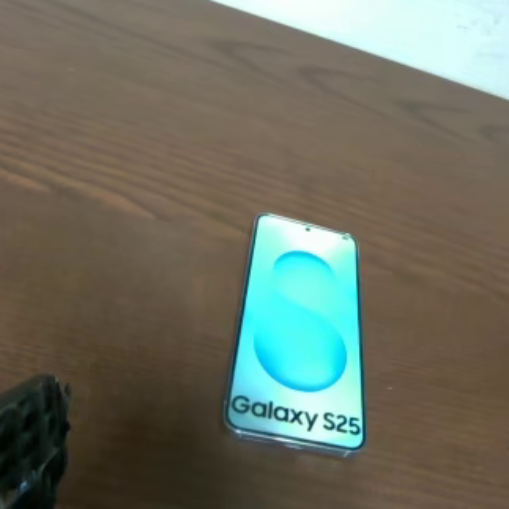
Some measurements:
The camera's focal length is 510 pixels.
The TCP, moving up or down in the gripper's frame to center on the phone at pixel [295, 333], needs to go 10.0 cm down.
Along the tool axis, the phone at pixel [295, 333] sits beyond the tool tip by 15.0 cm.
